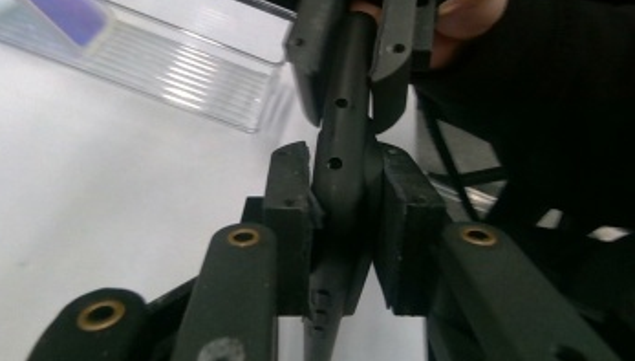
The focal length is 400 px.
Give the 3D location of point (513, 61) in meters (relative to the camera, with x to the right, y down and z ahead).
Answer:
(0.114, -0.070, 0.236)

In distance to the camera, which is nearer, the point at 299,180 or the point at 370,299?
the point at 299,180

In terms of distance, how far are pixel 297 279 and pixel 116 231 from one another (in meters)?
0.209

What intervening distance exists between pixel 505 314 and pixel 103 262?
0.234 m

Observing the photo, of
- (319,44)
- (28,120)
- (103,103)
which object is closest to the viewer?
(319,44)

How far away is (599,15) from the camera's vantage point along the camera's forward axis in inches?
9.75

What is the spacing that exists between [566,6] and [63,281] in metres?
0.326

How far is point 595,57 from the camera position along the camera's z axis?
247 mm

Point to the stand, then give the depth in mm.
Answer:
(171, 65), 361 mm

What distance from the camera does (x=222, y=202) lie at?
11.33 inches

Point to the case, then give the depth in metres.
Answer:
(337, 158), 0.086 metres

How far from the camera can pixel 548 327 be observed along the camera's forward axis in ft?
0.172

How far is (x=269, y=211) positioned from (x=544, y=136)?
0.872 ft

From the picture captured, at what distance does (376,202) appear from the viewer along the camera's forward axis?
8.9cm

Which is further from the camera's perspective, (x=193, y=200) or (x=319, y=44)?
(x=193, y=200)

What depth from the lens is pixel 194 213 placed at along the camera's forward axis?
0.898 feet

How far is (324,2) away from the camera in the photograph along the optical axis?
118 millimetres

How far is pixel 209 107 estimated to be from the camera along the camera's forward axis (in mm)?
345

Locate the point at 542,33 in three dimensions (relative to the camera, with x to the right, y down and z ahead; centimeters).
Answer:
(12.8, -8.4, 23.1)
